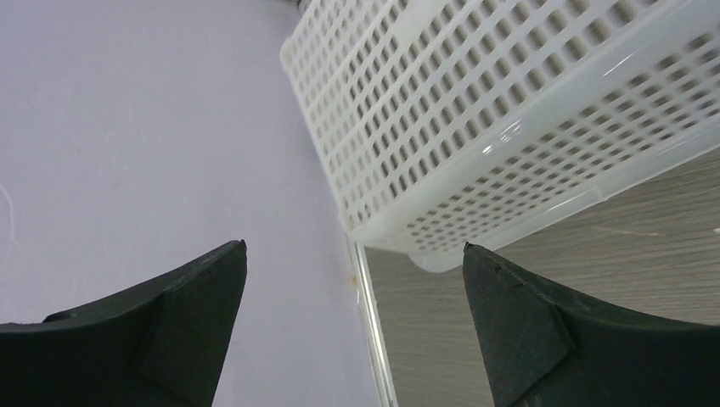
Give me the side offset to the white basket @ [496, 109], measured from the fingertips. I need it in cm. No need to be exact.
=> right: 7
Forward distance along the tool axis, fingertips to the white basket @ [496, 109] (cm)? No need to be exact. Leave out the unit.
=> 7
